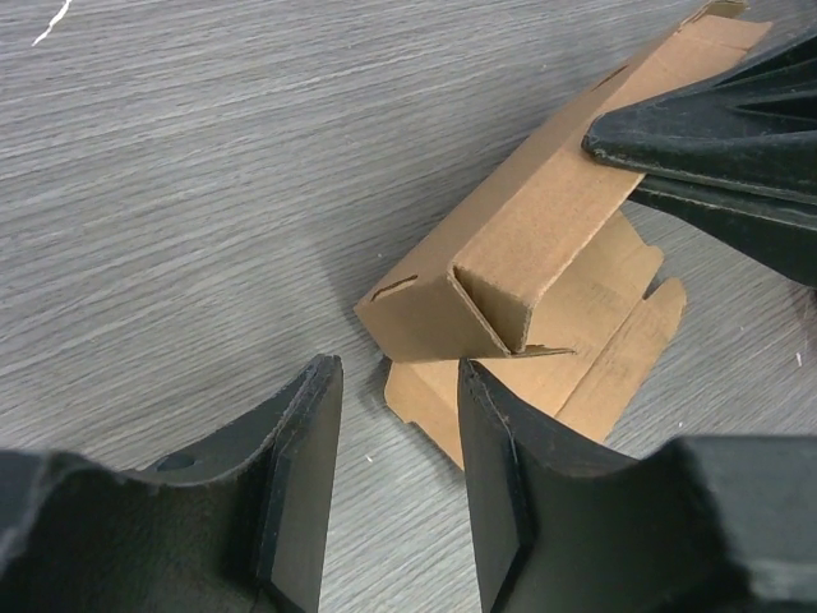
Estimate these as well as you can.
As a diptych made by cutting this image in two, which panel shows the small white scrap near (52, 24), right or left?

left

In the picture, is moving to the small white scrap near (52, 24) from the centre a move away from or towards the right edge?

away from

